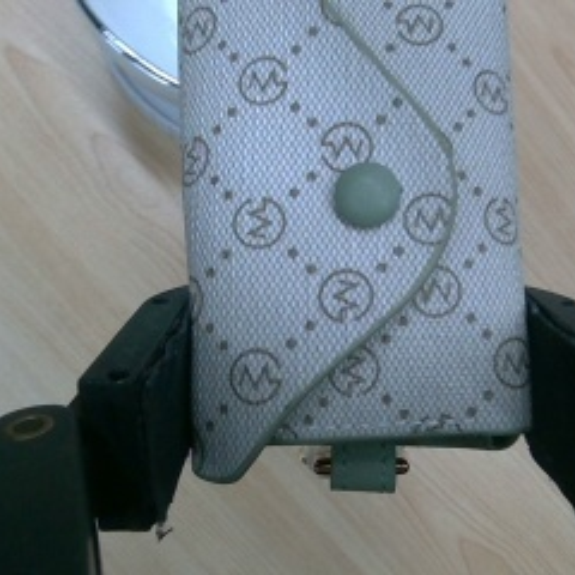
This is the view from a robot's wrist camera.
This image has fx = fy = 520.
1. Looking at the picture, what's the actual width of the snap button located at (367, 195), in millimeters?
11 millimeters
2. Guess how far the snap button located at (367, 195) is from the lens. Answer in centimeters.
8.1 centimeters
